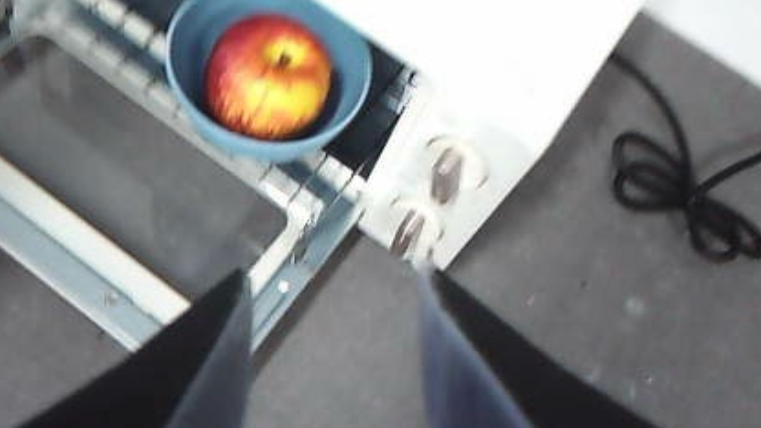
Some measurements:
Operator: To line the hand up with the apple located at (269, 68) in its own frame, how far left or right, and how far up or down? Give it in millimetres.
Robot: 40 mm left, 61 mm down
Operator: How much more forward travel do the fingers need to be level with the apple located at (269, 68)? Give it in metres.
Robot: 0.323 m
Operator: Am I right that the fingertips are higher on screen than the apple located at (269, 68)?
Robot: no
